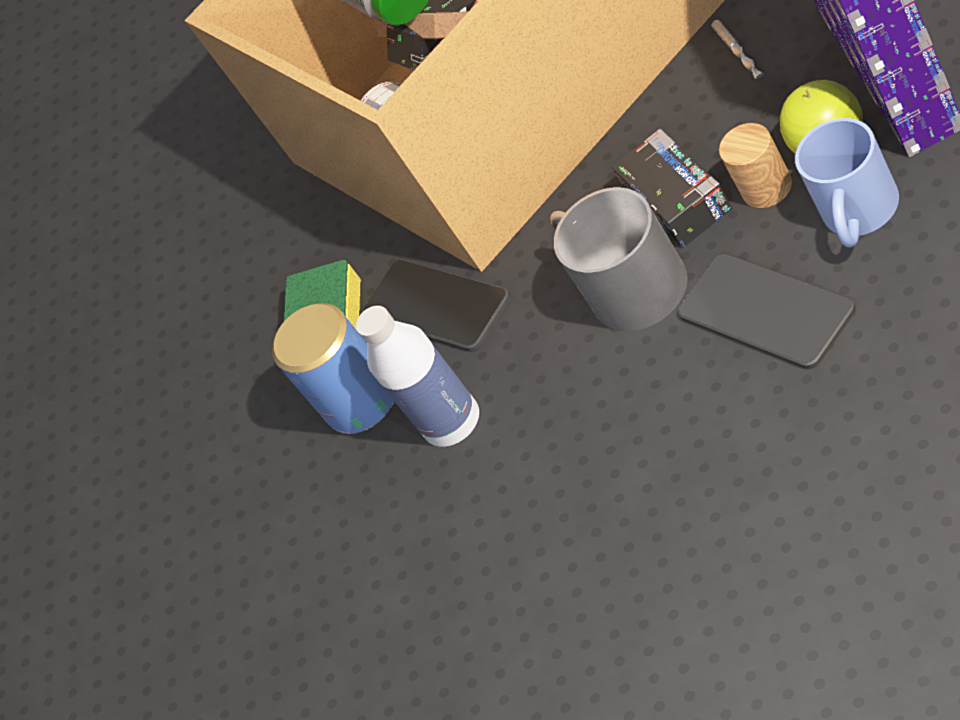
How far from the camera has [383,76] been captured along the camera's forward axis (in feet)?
7.54

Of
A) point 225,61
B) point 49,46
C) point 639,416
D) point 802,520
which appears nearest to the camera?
point 802,520

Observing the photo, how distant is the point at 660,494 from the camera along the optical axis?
73.14 inches

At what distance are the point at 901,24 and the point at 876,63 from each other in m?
0.04

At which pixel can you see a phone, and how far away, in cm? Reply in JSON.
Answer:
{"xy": [440, 303], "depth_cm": 207.5}

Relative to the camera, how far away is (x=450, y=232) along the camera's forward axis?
205.2cm

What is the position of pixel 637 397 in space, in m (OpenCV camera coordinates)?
(0.135, 0.032, 1.926)

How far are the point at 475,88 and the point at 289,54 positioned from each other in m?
0.30

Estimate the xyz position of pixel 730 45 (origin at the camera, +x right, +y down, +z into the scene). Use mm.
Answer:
(236, -296, 2106)

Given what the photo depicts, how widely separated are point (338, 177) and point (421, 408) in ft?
1.15

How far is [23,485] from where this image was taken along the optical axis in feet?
7.17

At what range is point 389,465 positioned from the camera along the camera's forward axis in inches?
78.76

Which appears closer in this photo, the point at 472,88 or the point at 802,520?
the point at 802,520

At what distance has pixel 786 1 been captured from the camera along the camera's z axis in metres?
2.12

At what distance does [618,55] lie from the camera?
6.858 feet

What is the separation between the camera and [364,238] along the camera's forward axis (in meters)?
2.18

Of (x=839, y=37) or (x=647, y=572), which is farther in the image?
(x=839, y=37)

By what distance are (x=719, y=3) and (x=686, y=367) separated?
0.42m
